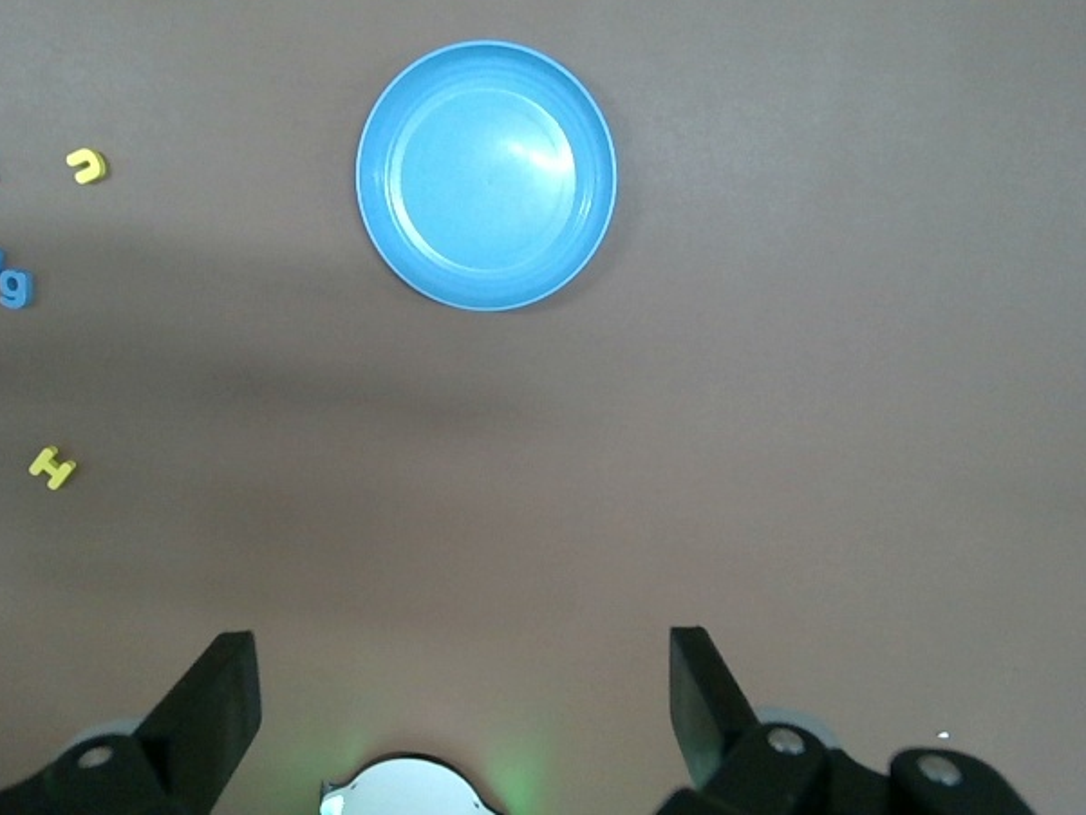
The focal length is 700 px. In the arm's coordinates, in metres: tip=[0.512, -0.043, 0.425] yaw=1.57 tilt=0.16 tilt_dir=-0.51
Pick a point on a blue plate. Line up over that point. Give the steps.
Blue plate: at (485, 168)
Where the gripper would land: (532, 327)
Offset right in the image ≈ -0.036 m
Offset up in the image ≈ 0.126 m
Image right, in the arm's axes = (cos(yaw), sin(yaw)) = (cos(1.57), sin(1.57)) = (0.001, 1.000)
Image up, in the arm's axes = (-sin(yaw), cos(yaw)) = (-1.000, 0.001)
Move = offset right · image right + offset up · image up = -0.036 · (0.001, 1.000) + 0.126 · (-1.000, 0.001) = (-0.126, -0.036) m
Target = tip + move = (0.512, -0.043) + (-0.126, -0.036) = (0.386, -0.079) m
Length of the move = √((-0.126)² + (-0.036)²) = 0.131 m
Already lined up (within 0.02 m)? 0.131 ≥ 0.02, so no
